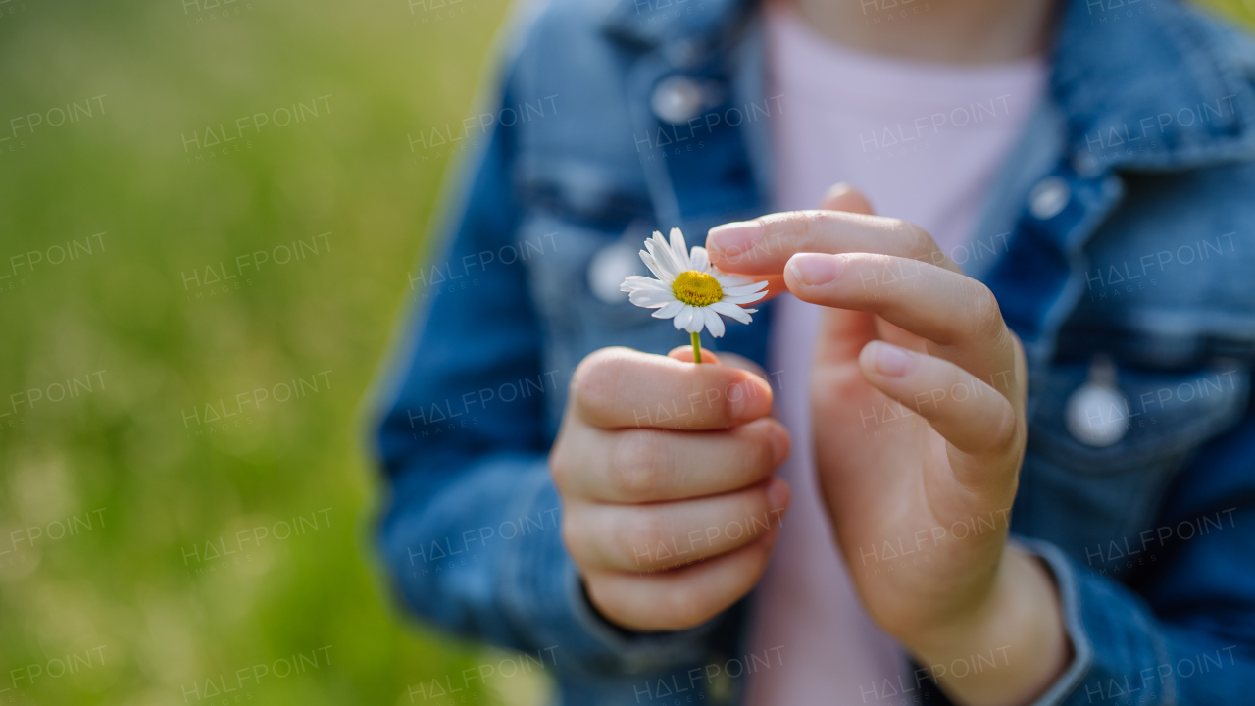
The breadth of the jacket button seen at (1098,407) is about 0.7 in.
Measured from the camera, the farther of the daisy flower and the jacket button seen at (1098,407) is the jacket button.
The daisy flower seen at (690,288) and the jacket button seen at (1098,407) are 6.1 in apart.
